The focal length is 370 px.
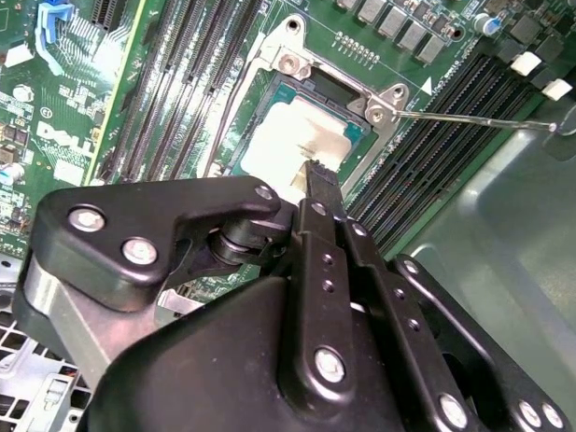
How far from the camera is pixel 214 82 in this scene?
0.531ft

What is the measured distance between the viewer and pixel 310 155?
0.177 metres

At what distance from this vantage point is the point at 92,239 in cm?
6.8

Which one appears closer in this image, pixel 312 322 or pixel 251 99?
pixel 312 322

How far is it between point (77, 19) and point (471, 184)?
20.1 centimetres

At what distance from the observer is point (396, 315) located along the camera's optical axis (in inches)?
3.37

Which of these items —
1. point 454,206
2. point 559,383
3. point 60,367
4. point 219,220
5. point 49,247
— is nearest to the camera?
point 49,247

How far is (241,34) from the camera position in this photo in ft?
0.497

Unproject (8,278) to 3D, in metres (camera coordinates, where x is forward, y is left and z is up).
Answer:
(0.247, 0.190, -0.043)

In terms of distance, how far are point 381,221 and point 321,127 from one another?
0.069m

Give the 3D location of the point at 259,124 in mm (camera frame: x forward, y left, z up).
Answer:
(169, 13, 42)

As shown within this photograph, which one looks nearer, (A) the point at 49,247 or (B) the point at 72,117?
(A) the point at 49,247

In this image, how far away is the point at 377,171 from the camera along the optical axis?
0.191 m

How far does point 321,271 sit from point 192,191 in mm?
40

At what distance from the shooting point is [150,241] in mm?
75

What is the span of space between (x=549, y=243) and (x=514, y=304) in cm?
2.8

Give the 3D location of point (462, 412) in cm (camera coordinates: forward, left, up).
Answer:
(6.8, -3.2, -3.6)

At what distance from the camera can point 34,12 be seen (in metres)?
0.131

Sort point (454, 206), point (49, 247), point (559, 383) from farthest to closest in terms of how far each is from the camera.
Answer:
point (454, 206) → point (559, 383) → point (49, 247)

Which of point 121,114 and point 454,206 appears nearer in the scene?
point 121,114

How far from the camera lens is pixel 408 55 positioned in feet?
0.523

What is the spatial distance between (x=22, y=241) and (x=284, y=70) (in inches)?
7.09

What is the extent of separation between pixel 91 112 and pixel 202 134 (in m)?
0.052
